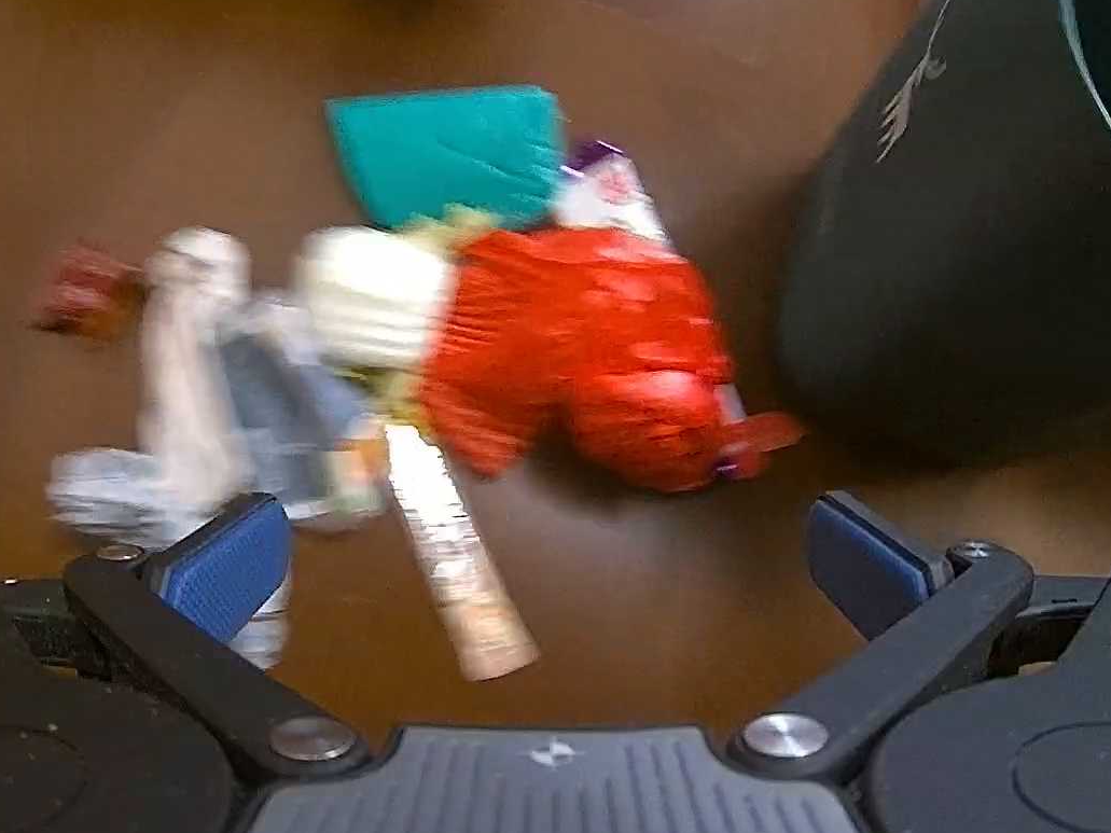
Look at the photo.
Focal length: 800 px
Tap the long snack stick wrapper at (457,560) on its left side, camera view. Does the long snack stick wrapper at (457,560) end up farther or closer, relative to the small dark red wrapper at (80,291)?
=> Farther.
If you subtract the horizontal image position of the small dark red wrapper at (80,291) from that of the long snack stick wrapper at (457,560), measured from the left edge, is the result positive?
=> Yes.
